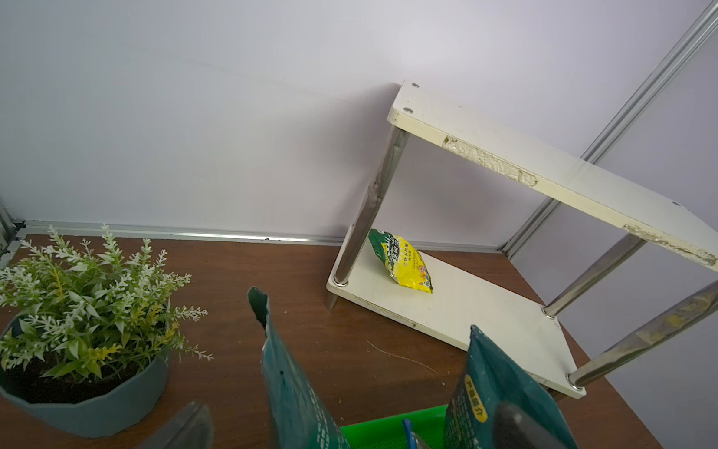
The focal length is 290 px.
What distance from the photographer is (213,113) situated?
458 millimetres

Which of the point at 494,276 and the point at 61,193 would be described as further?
the point at 494,276

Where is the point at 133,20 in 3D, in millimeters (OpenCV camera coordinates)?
(-282, -237, 368)

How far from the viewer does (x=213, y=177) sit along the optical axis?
0.52 metres

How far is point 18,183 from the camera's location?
432mm

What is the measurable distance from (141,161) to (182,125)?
0.09 meters

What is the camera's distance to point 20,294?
22.9cm

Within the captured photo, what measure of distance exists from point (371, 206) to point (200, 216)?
13.68 inches

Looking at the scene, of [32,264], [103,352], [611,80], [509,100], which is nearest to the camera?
[103,352]

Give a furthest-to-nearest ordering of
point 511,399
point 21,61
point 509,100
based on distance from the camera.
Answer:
1. point 509,100
2. point 21,61
3. point 511,399

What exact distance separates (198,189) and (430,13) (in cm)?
47.1

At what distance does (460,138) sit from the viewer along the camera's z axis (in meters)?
0.36

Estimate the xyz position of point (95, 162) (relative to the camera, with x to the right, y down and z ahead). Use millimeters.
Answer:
(-417, -90, 449)

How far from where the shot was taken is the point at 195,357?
397mm

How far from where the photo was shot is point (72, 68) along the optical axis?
0.38m

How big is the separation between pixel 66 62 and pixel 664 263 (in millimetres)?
1126

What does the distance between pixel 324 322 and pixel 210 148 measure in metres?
0.34

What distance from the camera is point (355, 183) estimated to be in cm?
61.8

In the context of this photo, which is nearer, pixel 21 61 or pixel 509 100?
pixel 21 61

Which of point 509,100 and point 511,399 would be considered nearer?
point 511,399

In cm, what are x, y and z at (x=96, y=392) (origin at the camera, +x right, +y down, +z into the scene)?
(-25.7, 15.3, 26.5)

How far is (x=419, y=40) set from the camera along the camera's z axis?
487mm

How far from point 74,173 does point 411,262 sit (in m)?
0.58
